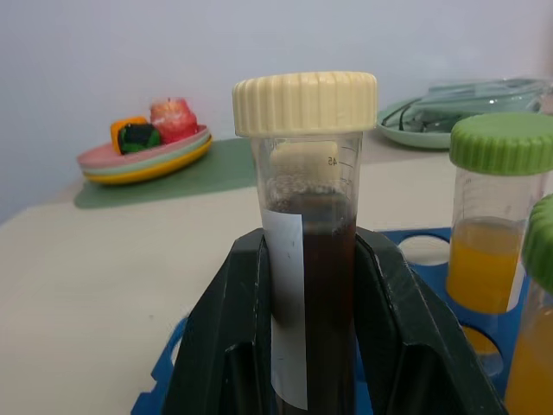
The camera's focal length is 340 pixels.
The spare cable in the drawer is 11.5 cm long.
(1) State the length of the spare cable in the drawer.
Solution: 11.5 cm
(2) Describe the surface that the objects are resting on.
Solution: The objects are on a pale, cream-coloured tabletop.
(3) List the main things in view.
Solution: Capped tubes, a blue rack, stacked plates, a green mat, a bowl and black gripper fingers.
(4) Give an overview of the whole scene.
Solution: A black gripper holds a clear tube with a cream cap and dark contents above a blue rack. Green-capped containers of orange liquid stand on the right. Behind them are a stack of colourful plates with small items on top and a pale green dish holding a plastic-wrapped item.
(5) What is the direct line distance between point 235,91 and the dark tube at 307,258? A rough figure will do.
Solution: 4 centimetres
